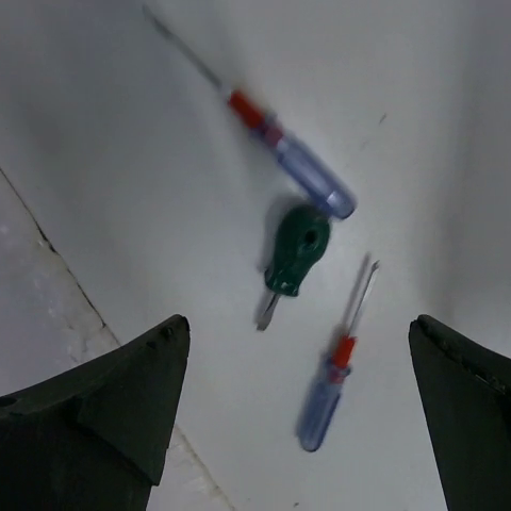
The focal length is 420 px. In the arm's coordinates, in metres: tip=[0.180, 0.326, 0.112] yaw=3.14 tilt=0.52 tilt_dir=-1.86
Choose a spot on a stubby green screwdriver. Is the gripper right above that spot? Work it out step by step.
Stubby green screwdriver: pixel (297, 250)
Going straight down, the gripper lands at: (266, 225)
Error right in the picture ≈ 0.018 m
Error up in the picture ≈ -0.012 m
Picture right, in the arm's axes = (cos(yaw), sin(yaw)) = (cos(3.14), sin(3.14)) = (-1.000, 0.002)
Picture up, in the arm's axes = (-sin(yaw), cos(yaw)) = (-0.002, -1.000)
Move = error right * picture right + error up * picture up = 0.018 * (-1.000, 0.002) + (-0.012) * (-0.002, -1.000) = (-0.018, 0.012) m
New position = tip + move = (0.180, 0.326) + (-0.018, 0.012) = (0.162, 0.338) m
Length of the move = sqrt((-0.018)^2 + 0.012^2) = 0.022 m
Lined up (within 0.02 m)? 0.022 >= 0.02, so no
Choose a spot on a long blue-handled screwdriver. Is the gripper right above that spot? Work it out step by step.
Long blue-handled screwdriver: pixel (297, 164)
Going straight down, the gripper lands at: (266, 225)
Error right in the picture ≈ 0.020 m
Error up in the picture ≈ 0.040 m
Picture right, in the arm's axes = (cos(yaw), sin(yaw)) = (cos(3.14), sin(3.14)) = (-1.000, 0.002)
Picture up, in the arm's axes = (-sin(yaw), cos(yaw)) = (-0.002, -1.000)
Move = error right * picture right + error up * picture up = 0.020 * (-1.000, 0.002) + 0.040 * (-0.002, -1.000) = (-0.020, -0.040) m
New position = tip + move = (0.180, 0.326) + (-0.020, -0.040) = (0.160, 0.286) m
Length of the move = sqrt((-0.020)^2 + (-0.040)^2) = 0.045 m
Lined up (within 0.02 m)? 0.045 >= 0.02, so no
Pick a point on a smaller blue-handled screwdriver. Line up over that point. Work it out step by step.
Smaller blue-handled screwdriver: pixel (331, 383)
Going straight down, the gripper lands at: (266, 225)
Error right in the picture ≈ 0.043 m
Error up in the picture ≈ -0.121 m
Picture right, in the arm's axes = (cos(yaw), sin(yaw)) = (cos(3.14), sin(3.14)) = (-1.000, 0.002)
Picture up, in the arm's axes = (-sin(yaw), cos(yaw)) = (-0.002, -1.000)
Move = error right * picture right + error up * picture up = 0.043 * (-1.000, 0.002) + (-0.121) * (-0.002, -1.000) = (-0.043, 0.121) m
New position = tip + move = (0.180, 0.326) + (-0.043, 0.121) = (0.137, 0.447) m
Length of the move = sqrt((-0.043)^2 + 0.121^2) = 0.128 m
Already lined up (within 0.02 m)? 0.128 >= 0.02, so no
